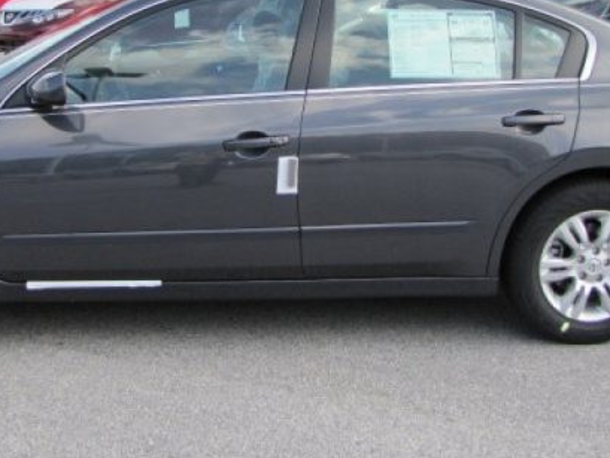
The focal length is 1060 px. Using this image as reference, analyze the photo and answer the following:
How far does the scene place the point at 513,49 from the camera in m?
4.66

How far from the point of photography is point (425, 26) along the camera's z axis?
466 centimetres

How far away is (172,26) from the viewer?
179 inches

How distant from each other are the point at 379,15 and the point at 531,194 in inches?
40.1

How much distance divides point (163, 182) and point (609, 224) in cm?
193

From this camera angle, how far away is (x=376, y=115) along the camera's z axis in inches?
176

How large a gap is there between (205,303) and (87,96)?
1.31m

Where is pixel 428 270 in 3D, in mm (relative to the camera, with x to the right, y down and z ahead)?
(534, 179, 4627)

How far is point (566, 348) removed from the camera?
4714 millimetres

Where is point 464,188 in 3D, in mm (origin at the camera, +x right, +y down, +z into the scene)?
(678, -173, 4532)

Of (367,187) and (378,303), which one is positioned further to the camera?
(378,303)

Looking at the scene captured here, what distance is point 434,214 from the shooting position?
14.9 feet

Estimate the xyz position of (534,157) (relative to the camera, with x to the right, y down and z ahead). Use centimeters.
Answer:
(98, -31, 454)

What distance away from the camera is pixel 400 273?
461 cm

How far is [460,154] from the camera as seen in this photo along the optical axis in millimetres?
4502

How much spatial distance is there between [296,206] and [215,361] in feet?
2.45

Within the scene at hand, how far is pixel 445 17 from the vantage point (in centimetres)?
468

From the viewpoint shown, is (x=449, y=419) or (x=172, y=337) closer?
(x=449, y=419)

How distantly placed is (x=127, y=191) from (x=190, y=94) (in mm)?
496

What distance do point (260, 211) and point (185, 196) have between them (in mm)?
319
